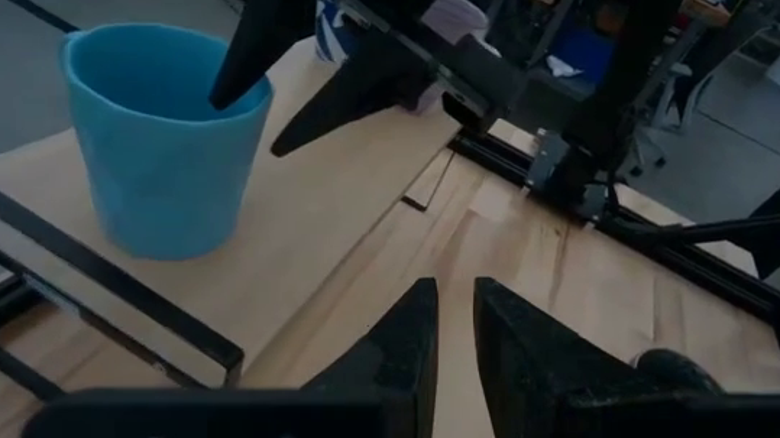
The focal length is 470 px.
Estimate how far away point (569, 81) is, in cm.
260.0
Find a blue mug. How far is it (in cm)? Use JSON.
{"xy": [170, 149], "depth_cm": 20.2}
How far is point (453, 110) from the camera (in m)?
0.26
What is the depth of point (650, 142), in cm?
312.8
